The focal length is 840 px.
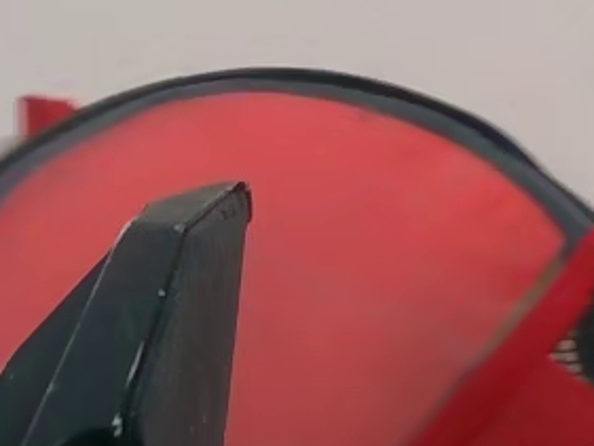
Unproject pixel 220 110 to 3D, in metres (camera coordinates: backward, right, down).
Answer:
(-0.278, -0.025, -0.037)

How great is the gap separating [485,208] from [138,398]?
7.54 inches

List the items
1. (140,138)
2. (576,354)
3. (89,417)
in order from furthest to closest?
(140,138)
(576,354)
(89,417)

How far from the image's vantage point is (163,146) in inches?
10.48

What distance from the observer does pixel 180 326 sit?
73mm

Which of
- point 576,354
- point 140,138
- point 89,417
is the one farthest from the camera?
point 140,138

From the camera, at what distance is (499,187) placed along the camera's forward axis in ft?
0.817

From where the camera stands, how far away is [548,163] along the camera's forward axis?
25.6cm

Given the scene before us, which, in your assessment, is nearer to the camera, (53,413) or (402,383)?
(53,413)

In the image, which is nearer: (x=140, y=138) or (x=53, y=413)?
(x=53, y=413)

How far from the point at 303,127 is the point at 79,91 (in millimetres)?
80

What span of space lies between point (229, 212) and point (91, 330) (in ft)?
0.092

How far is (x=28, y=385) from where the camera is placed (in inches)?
2.59

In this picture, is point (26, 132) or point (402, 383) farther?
point (26, 132)

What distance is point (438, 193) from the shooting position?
0.816 ft

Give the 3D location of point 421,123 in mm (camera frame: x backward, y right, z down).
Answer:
(-271, 41, -33)

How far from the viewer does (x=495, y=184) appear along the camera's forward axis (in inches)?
9.84

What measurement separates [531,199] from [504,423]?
0.082 m

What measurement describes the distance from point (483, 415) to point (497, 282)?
0.046 meters

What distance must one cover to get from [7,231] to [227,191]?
0.165m

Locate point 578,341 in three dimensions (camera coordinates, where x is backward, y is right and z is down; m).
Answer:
(-0.203, 0.069, 0.029)

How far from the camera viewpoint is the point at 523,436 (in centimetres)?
18.2

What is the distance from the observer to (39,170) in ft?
0.859
